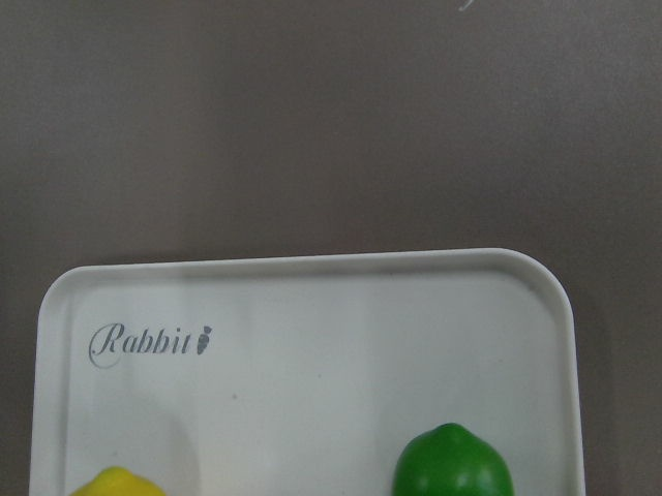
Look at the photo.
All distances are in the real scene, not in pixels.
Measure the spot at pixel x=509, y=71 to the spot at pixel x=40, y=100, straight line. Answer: 315 millimetres
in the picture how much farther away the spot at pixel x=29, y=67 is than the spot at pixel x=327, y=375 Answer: 91 millimetres
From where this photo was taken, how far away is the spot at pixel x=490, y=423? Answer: 232 millimetres
